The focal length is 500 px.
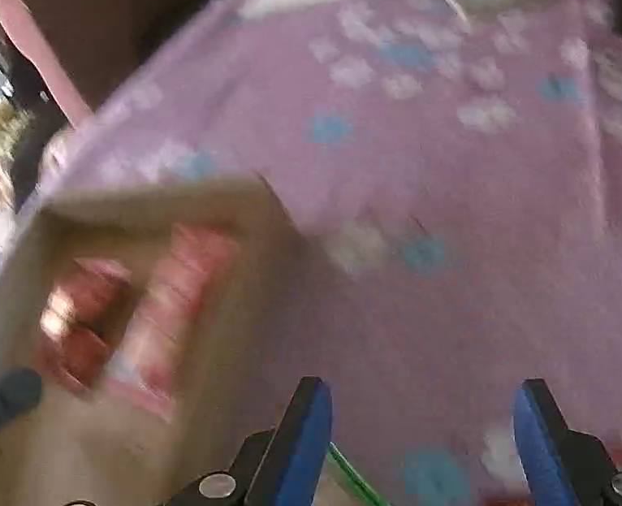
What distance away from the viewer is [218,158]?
0.975ft

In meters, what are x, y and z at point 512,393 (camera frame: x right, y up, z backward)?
(0.065, -0.047, -0.151)

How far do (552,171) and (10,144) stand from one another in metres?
1.984

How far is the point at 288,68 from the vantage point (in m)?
0.337

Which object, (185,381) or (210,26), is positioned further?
(210,26)

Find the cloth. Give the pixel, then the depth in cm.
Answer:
(487, 205), 19.7 cm

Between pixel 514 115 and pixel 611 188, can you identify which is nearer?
pixel 611 188

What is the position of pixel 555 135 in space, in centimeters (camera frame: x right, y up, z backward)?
(10.9, 5.5, -20.3)

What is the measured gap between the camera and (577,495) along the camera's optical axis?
6.6 cm

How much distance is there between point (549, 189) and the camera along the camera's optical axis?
0.618 feet

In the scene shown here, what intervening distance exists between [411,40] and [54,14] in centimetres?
111.9

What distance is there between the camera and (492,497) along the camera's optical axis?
135 mm

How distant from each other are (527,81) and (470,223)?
0.099m

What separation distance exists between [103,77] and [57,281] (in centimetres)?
111.3

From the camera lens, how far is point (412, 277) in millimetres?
194

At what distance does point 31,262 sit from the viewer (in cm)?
29.9

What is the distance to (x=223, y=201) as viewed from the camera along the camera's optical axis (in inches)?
8.80

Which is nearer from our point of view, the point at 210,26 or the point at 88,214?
the point at 88,214
